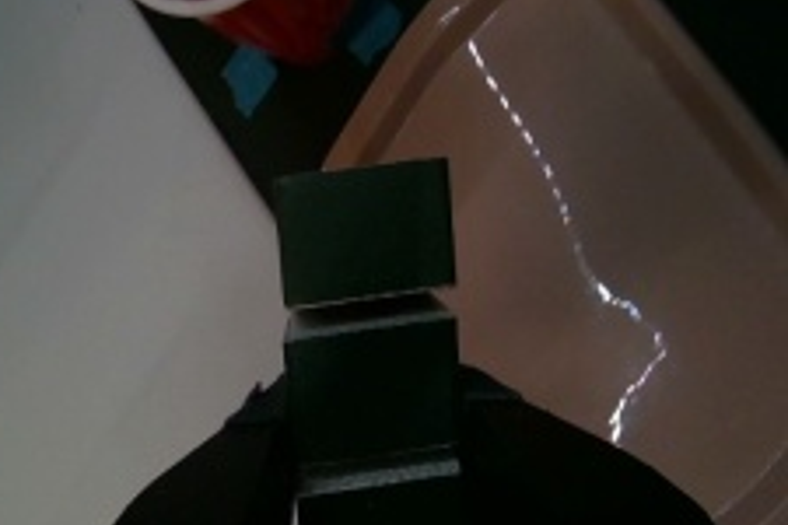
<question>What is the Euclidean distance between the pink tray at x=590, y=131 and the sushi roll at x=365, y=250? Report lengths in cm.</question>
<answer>That's roughly 17.2 cm.</answer>
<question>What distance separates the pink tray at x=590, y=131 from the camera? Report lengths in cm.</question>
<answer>Around 24.4 cm.</answer>
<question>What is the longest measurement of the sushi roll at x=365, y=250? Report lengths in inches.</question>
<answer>Looks like 1.4 in.</answer>
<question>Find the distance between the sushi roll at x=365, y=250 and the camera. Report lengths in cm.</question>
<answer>Roughly 11.9 cm.</answer>
